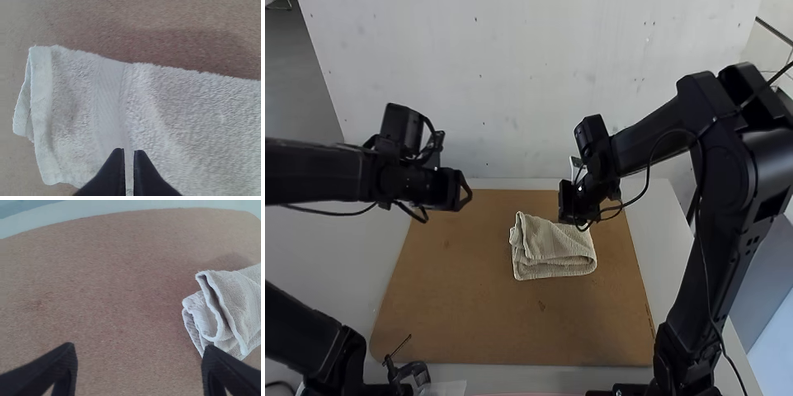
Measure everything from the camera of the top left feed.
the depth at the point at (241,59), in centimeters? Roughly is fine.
~16 cm

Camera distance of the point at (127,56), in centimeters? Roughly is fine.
~20 cm

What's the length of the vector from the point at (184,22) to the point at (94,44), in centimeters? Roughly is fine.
~9 cm

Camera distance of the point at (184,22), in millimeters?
~178 mm

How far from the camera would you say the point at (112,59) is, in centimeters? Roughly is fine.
~20 cm

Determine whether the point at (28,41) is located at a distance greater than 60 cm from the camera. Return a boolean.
false

